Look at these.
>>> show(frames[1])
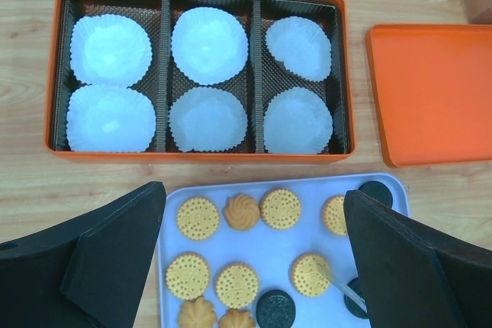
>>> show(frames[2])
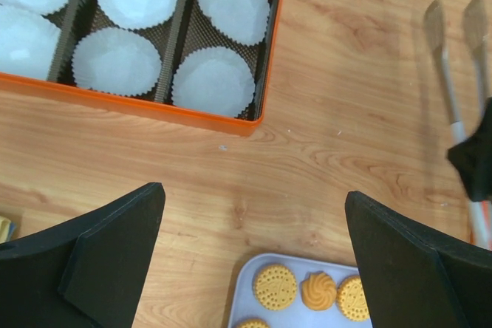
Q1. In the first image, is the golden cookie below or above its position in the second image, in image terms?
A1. Above

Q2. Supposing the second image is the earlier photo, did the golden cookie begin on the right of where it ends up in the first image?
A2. Yes

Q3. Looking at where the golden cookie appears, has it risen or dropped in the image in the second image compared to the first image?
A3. Dropped

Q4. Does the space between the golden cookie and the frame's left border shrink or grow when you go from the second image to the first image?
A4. Shrink

